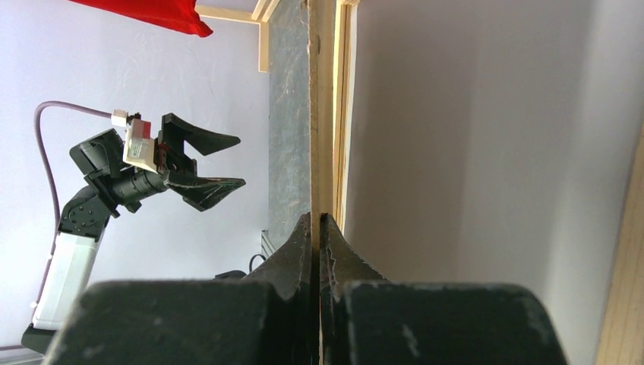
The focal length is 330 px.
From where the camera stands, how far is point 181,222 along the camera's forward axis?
91.7 centimetres

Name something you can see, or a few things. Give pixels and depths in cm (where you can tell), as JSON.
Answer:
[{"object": "thin board", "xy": [313, 114]}, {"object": "plain pale sheet", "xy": [471, 152], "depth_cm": 23.3}]

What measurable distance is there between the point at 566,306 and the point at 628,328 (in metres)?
0.026

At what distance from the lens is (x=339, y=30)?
393 millimetres

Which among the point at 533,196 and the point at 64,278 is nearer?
the point at 533,196

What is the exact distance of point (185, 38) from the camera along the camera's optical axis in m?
0.843

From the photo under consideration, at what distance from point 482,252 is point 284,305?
219 millimetres

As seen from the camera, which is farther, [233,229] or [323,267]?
[233,229]

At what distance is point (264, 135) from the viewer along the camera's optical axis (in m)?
0.957

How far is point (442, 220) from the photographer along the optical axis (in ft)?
0.858

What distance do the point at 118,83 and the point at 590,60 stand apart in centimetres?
92.8

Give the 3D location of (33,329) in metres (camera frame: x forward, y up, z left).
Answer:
(0.527, -0.236, 0.464)

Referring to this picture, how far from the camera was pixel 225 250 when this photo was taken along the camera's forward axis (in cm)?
97.5

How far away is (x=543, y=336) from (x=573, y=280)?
0.183m

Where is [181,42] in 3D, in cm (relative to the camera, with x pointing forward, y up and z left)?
(84.1, 36.4, 35.9)

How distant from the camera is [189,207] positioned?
91.9cm

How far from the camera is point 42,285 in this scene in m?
0.524

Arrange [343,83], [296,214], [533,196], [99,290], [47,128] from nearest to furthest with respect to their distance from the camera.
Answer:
[99,290]
[533,196]
[343,83]
[296,214]
[47,128]
